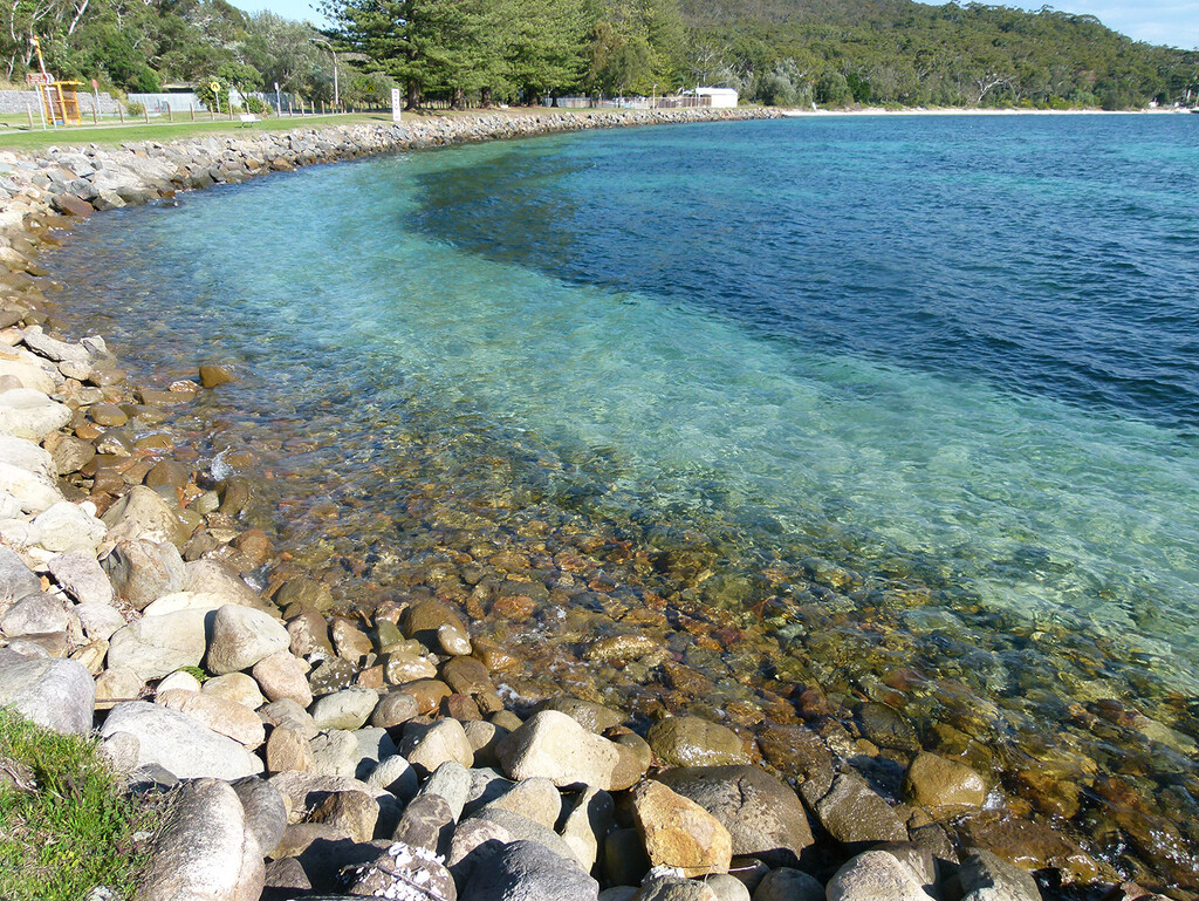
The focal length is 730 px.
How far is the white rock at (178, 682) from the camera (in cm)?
530.5
